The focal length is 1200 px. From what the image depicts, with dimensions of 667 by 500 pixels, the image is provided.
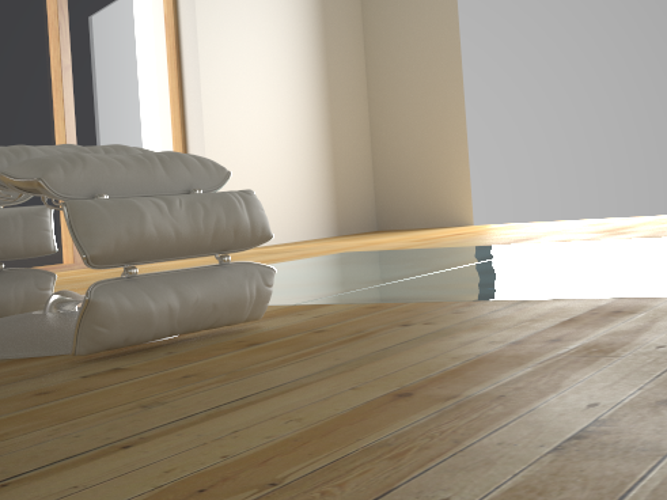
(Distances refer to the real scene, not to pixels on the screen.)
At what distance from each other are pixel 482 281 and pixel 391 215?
5125 millimetres

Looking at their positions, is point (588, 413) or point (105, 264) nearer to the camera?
point (588, 413)

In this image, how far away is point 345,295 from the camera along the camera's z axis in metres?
3.30

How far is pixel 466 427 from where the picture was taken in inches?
54.9

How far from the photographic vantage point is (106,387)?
6.25 ft

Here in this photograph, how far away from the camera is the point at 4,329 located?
8.17ft

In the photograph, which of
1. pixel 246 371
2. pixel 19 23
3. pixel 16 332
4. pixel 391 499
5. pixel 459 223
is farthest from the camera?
pixel 459 223

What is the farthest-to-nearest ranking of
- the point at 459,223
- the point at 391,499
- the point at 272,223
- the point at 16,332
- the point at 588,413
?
the point at 459,223, the point at 272,223, the point at 16,332, the point at 588,413, the point at 391,499

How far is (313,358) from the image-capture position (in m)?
2.08

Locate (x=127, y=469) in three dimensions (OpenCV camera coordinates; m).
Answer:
(-0.22, 0.23, 1.30)

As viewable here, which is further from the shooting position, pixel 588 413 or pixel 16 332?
pixel 16 332

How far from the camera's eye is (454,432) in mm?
1369

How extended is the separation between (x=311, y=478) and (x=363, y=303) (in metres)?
1.83

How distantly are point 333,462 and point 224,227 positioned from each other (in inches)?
50.3

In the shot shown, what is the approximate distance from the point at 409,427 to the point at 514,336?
2.61 feet

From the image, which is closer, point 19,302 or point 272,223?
point 19,302

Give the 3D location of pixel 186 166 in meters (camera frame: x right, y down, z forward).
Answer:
(-0.32, -0.18, 2.60)

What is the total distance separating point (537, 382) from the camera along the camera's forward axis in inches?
65.6

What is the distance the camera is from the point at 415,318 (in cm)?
259

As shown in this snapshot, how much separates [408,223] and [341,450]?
7.20 metres

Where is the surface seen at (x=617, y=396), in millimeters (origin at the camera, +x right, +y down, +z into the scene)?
(355, 182, 1520)

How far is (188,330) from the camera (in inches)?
96.1

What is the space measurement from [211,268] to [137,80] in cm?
411
